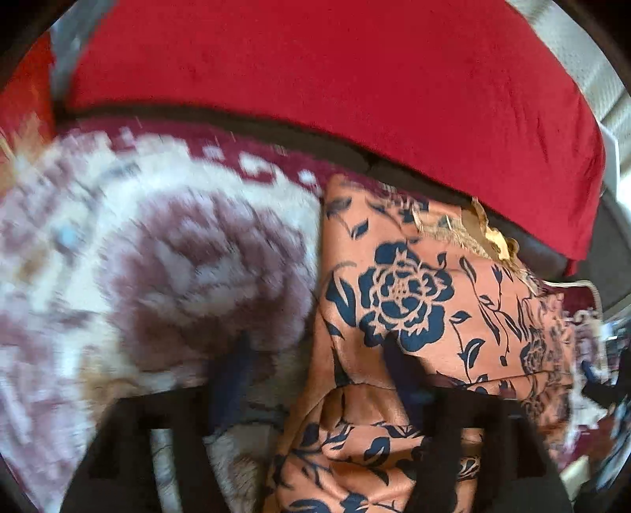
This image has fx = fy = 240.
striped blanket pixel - Not in frame.
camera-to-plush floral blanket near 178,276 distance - 14.2 cm.
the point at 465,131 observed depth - 26.7 cm.
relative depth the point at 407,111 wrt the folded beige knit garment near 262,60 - Folded beige knit garment not found.
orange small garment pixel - 402,300
